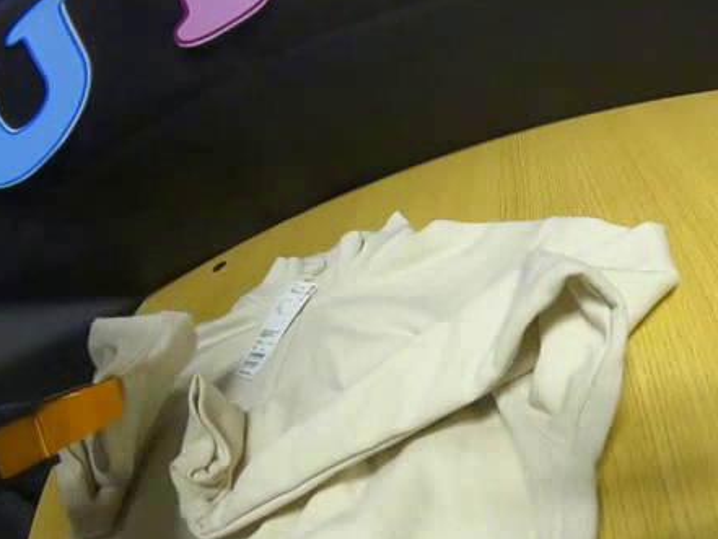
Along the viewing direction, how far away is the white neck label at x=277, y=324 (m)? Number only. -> 0.50
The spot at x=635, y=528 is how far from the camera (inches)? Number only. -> 7
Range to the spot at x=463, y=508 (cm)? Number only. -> 22
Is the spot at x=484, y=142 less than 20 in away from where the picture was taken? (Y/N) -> N.
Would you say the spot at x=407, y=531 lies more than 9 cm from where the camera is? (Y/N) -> Y.
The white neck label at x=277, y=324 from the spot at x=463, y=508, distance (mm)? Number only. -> 316
